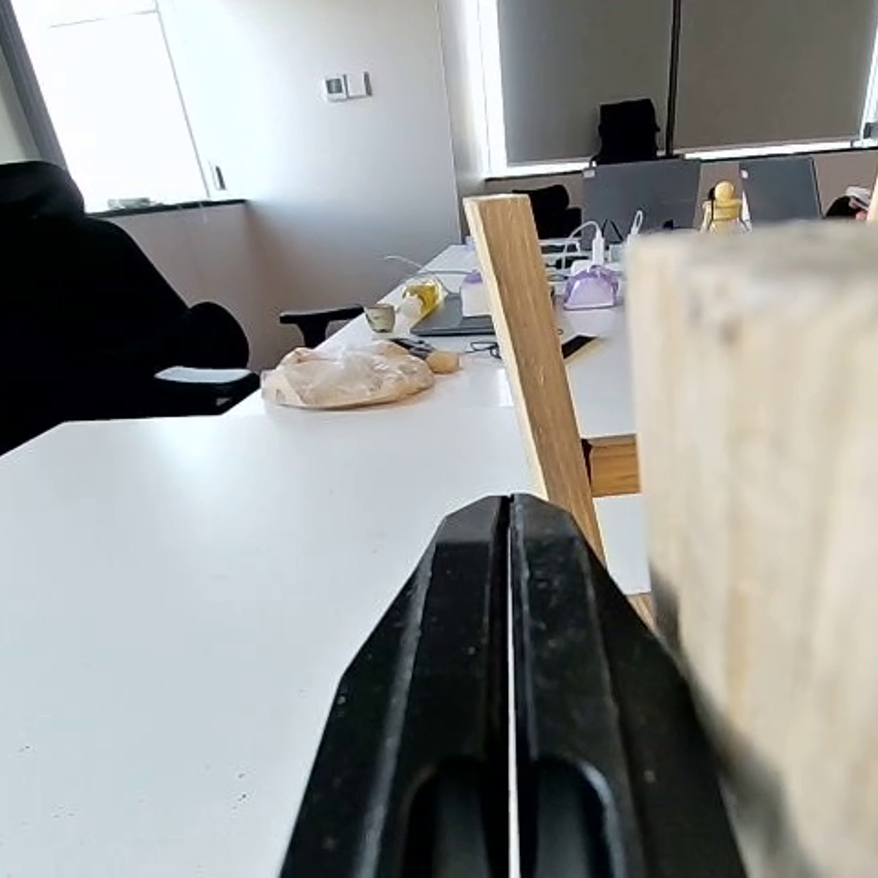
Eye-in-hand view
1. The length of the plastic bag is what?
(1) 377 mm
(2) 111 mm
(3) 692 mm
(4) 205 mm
(4) 205 mm
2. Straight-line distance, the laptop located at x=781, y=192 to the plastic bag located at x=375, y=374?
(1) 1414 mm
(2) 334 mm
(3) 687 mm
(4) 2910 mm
(3) 687 mm
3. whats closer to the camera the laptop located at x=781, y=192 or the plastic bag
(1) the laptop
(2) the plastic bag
(2) the plastic bag
